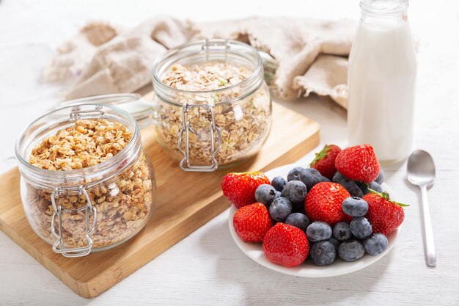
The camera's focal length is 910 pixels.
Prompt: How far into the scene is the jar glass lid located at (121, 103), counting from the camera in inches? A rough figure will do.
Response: about 33 inches

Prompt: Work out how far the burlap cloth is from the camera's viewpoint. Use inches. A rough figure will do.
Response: about 37 inches

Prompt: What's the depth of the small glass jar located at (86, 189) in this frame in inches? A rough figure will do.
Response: about 26 inches

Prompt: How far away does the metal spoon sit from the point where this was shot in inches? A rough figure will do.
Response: about 29 inches

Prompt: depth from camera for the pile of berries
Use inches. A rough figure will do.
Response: about 26 inches

